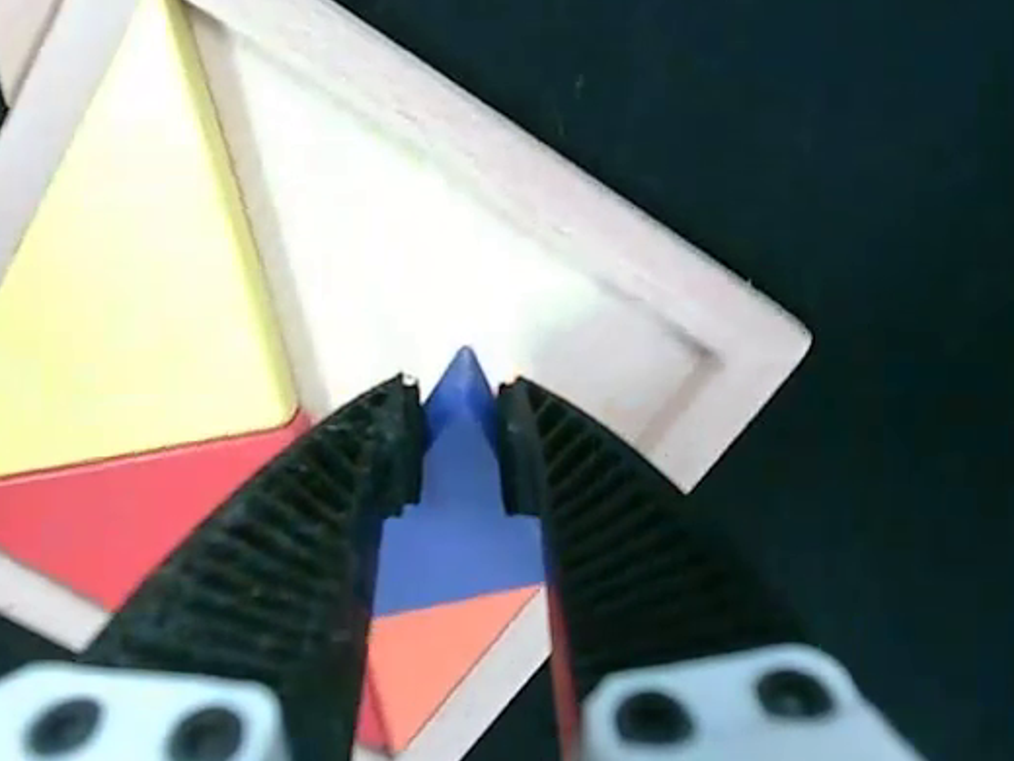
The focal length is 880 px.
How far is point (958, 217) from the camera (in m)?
0.153
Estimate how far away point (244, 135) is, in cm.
14.3
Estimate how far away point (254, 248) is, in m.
0.150
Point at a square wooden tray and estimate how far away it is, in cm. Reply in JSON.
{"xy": [470, 127], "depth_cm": 14.2}
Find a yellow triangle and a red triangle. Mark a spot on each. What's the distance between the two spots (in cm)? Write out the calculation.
Yellow triangle: at (119, 301), depth ≈ 15.0 cm
Red triangle: at (102, 518), depth ≈ 16.0 cm
Difference in the image plane ≈ 4.0 cm
Depth difference = 16.0 − 15.0 = 1.0 cm
Straight-line distance = √(difference in the image plane² + depth difference²) = √(4.0² + 1.0²) = 4.1 cm
